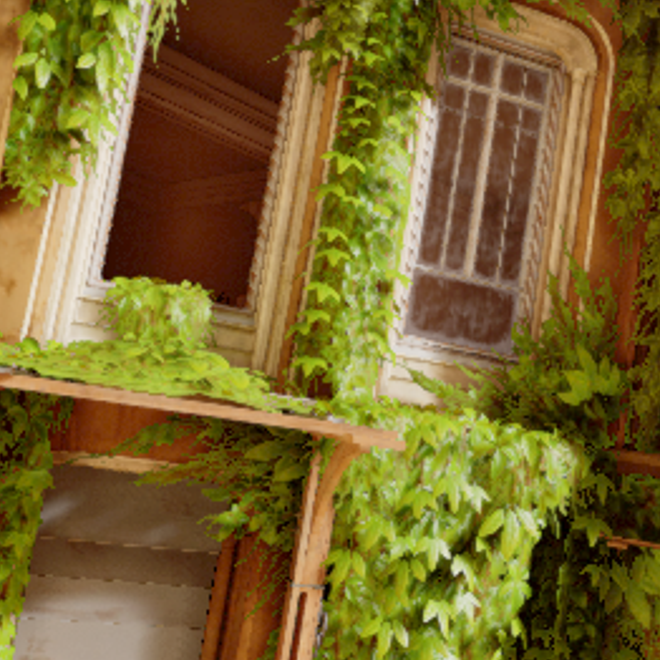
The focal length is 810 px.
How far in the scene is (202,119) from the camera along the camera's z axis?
32.9ft

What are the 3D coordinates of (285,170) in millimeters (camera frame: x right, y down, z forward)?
(-286, -1176, 6034)

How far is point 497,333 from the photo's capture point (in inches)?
503

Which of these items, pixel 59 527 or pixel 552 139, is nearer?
pixel 59 527

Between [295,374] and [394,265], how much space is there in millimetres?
1088

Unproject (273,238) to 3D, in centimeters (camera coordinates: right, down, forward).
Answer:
(-38, -68, 606)

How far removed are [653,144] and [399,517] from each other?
366 cm

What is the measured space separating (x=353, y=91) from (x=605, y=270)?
2.47 meters

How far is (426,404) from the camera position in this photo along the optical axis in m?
6.17

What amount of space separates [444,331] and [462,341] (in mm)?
404

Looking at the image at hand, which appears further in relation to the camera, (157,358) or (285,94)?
(285,94)

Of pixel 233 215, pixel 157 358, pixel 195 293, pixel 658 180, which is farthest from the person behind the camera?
pixel 233 215

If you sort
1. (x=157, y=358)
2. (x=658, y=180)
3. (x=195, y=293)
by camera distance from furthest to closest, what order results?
1. (x=658, y=180)
2. (x=195, y=293)
3. (x=157, y=358)

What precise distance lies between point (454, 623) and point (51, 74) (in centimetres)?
450

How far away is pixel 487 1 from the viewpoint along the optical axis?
6.25 m

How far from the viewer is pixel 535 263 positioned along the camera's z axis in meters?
6.54

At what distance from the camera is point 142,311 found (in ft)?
18.8

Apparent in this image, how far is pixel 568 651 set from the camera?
19.0ft

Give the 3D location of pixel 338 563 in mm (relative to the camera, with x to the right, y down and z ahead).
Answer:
(89, 1559, 5404)

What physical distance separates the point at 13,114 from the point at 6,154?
10.0 inches

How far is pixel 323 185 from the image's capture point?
585 centimetres

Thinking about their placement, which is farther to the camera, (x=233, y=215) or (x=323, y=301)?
(x=233, y=215)

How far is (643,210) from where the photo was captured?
6.32 metres
